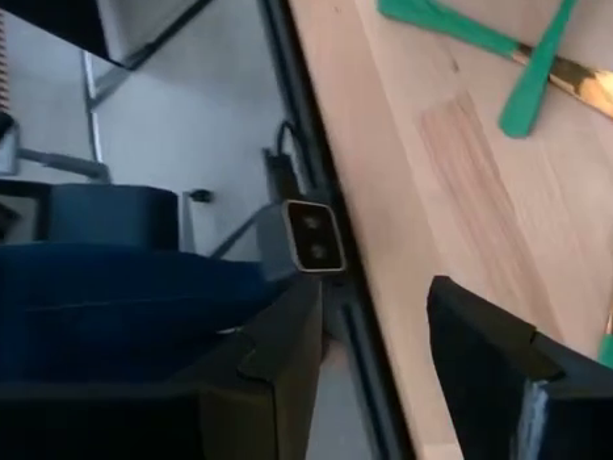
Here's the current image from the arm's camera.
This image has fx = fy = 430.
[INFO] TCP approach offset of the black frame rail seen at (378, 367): 115 millimetres
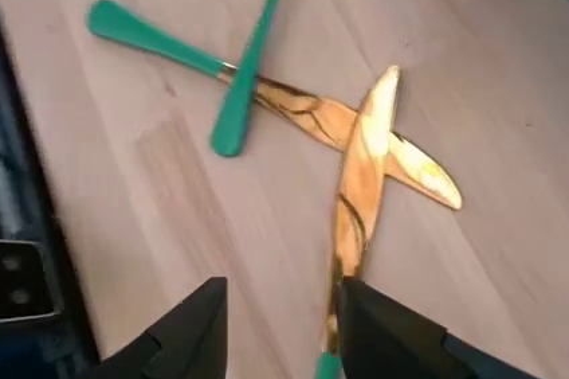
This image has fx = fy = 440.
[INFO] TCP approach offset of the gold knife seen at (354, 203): 93 millimetres
